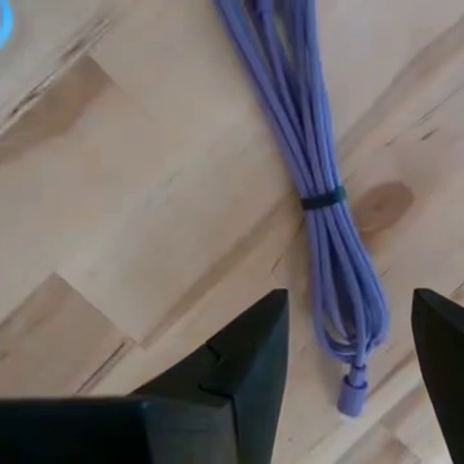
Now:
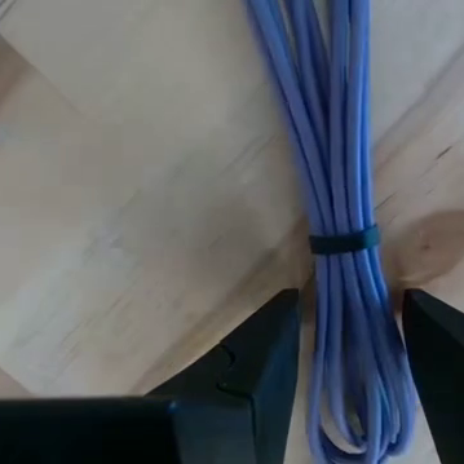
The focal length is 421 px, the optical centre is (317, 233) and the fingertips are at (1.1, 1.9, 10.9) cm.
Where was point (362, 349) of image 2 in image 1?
[347, 275]
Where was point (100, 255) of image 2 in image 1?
[152, 209]
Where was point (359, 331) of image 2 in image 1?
[344, 263]
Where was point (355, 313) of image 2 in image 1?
[338, 250]
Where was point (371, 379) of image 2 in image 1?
[355, 295]
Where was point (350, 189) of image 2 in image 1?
[327, 166]
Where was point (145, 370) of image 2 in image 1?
[182, 294]
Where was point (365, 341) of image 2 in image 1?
[349, 269]
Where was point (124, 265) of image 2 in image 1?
[167, 220]
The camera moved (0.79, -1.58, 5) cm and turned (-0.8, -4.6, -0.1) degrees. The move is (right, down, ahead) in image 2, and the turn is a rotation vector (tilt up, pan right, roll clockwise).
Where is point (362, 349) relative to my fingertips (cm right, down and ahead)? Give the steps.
Match in image 1: (347, 275)
Lens distortion: small
Corrected for the turn = (347, 275) rotated by (0.8, 4.6, 0.1) degrees = (381, 270)
Shift in y = 270 - 349 = -79 px
Pixels from centre = 270 - 233 = 37 px
Depth = (focal length * move down - pixels from centre * move ahead) / shift = (421 * (-1.58) - 37 * 5) / (-79) = (-665.18 - 185) / (-79) = -850.18 / (-79) = 10.8 cm
Right of the camera = (x - centre x) * depth / focal length = (362 - 317) * 10.8 / 421 = 1.2 cm
Down from the camera = (y - centre y) * depth / focal length = (349 - 233) * 10.8 / 421 = 3.0 cm
From the fingertips = (right, down, depth) - fingertips = (1.2, 3.0, 10.8) - (1.1, 1.9, 10.9) = (0.1, 1.1, -0.1) cm
If I closed now, would that point be between the fingertips? maybe
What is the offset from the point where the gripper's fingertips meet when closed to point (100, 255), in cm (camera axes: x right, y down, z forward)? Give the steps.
Match in image 1: (152, 209)
Lens distortion: small
Corrected for the turn = (152, 209) rotated by (0.8, 4.6, 0.1) degrees = (190, 204)
Shift in x = 190 - 100 = 90 px
Pixels from centre = 190 - 317 = -127 px
Depth = (focal length * move right - pixels from centre * move ahead) / shift = (421 * 0.79 - (-127) * 5) / 90 = (332.59 - (-635)) / 90 = 967.59 / 90 = 10.8 cm
Right of the camera = (x - centre x) * depth / focal length = (100 - 317) * 10.8 / 421 = -5.6 cm
Down from the camera = (y - centre y) * depth / focal length = (255 - 233) * 10.8 / 421 = 0.6 cm
From the fingertips = (right, down, depth) - fingertips = (-5.6, 0.6, 10.8) - (1.1, 1.9, 10.9) = (-6.7, -1.3, -0.1) cm
If I closed now, would that point be between the fingertips? no
